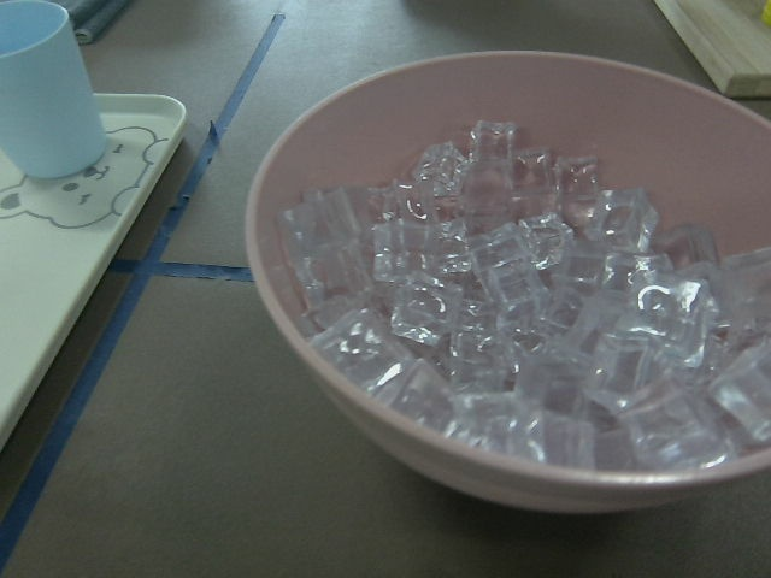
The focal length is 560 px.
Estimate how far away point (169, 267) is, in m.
0.302
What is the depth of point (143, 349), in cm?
26.7
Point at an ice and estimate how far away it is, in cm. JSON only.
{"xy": [624, 219], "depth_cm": 23.8}
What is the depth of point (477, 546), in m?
0.206
